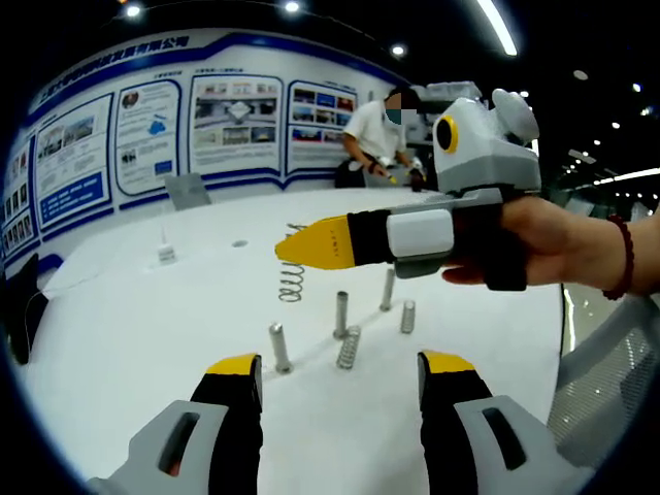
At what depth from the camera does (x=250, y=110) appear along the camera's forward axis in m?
1.690

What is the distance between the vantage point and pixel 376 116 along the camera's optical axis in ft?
4.158

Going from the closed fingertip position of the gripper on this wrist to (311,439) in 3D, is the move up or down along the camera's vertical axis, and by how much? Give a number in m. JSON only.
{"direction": "down", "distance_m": 0.086}

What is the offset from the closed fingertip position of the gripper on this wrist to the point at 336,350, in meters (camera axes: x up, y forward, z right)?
(-0.045, 0.101, -0.002)

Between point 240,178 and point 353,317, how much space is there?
2.118 metres

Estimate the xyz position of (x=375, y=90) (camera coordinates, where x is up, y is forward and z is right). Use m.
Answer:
(2.302, 2.428, 0.570)

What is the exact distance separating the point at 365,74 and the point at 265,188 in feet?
6.855

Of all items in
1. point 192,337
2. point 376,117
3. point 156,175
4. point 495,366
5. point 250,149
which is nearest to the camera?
point 495,366

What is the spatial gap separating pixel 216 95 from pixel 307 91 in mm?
1014

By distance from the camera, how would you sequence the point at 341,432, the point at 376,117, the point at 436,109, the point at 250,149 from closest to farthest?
the point at 341,432
the point at 376,117
the point at 250,149
the point at 436,109

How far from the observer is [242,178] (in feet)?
6.467

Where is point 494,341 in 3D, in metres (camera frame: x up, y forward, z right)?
(-0.114, 0.209, 0.204)

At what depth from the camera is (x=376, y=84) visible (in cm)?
238.6

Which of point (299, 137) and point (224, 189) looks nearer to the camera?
point (224, 189)

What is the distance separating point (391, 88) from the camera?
256.6cm

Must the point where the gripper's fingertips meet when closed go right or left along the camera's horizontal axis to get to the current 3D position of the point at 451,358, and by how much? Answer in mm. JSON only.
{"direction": "right", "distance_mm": 54}

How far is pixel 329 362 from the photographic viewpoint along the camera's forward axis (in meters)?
0.201

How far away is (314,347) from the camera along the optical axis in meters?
0.218

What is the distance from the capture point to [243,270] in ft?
1.176

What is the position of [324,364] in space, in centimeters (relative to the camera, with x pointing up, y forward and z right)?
(-11.1, 19.8, -1.1)

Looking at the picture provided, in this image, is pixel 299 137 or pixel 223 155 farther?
pixel 299 137

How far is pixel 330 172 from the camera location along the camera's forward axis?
2.575 meters

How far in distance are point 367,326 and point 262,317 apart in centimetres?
13.1

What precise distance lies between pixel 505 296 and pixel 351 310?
28.5 centimetres

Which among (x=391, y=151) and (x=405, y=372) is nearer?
(x=405, y=372)

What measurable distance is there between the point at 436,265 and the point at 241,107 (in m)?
2.278

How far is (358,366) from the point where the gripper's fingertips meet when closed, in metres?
0.099
